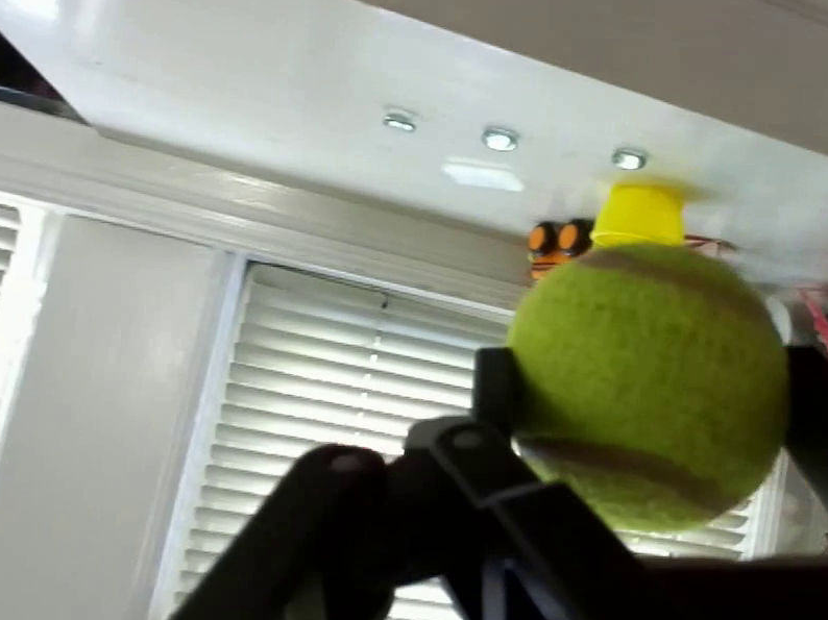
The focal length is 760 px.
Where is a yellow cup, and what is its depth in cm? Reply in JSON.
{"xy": [640, 215], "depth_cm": 47.6}
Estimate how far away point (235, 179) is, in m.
0.699
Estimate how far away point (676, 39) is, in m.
0.346
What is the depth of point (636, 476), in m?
0.140
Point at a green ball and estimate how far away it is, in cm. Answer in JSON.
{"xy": [651, 364], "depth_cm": 13.9}
